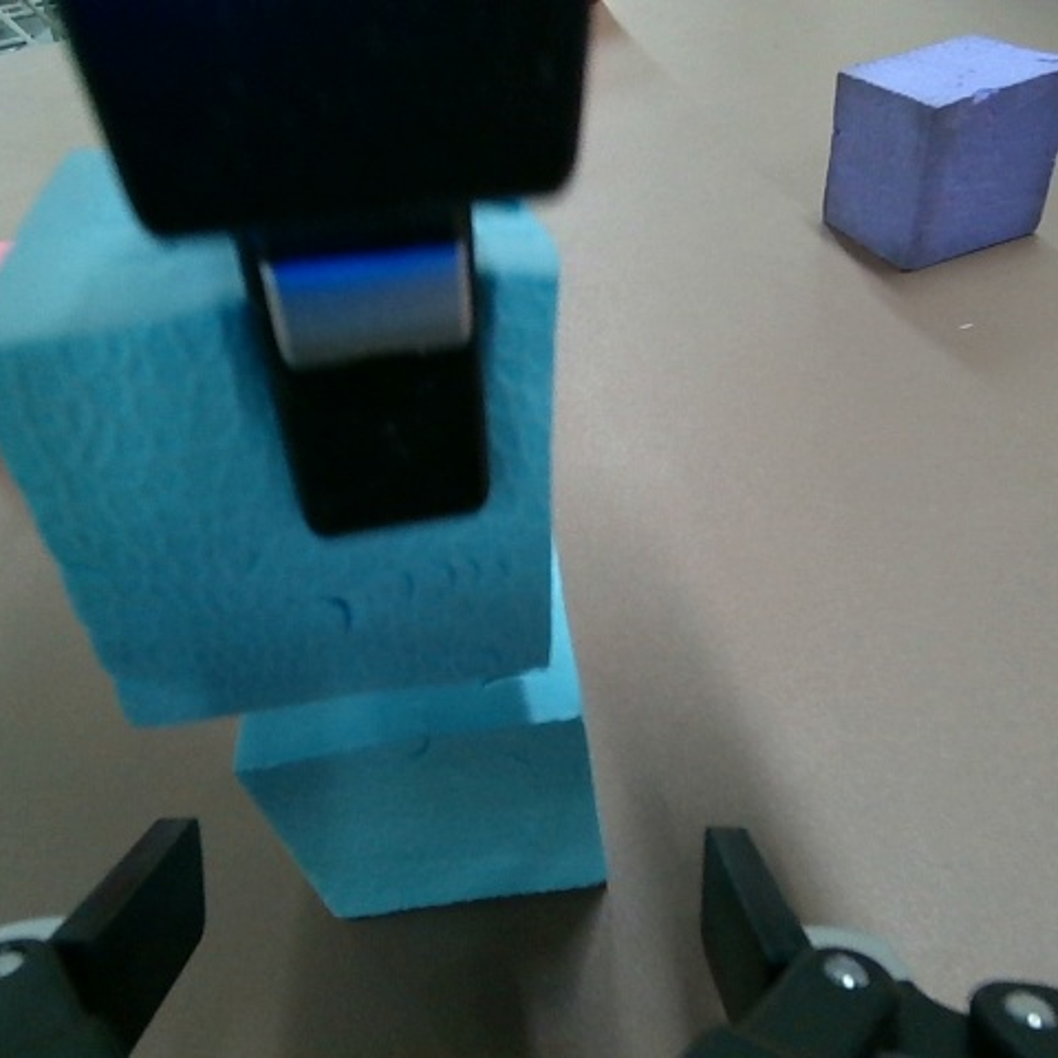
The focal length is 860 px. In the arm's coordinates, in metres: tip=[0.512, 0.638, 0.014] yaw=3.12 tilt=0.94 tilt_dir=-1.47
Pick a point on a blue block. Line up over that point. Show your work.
Blue block: at (948, 131)
Spot straight below the gripper: (460, 843)
Error right in the picture ~ 0.172 m
Error up in the picture ~ 0.234 m
Picture right, in the arm's axes = (cos(yaw), sin(yaw)) = (cos(3.12), sin(3.12)) = (-1.000, 0.022)
Picture up, in the arm's axes = (-sin(yaw), cos(yaw)) = (-0.022, -1.000)
Move = error right * picture right + error up * picture up = 0.172 * (-1.000, 0.022) + 0.234 * (-0.022, -1.000) = (-0.177, -0.230) m
Goal = tip + move = (0.512, 0.638) + (-0.177, -0.230) = (0.335, 0.408) m
Distance to move = sqrt((-0.177)**2 + (-0.230)**2) = 0.290 m
Already lined up (within 0.02 m)? 0.290 >= 0.02, so no
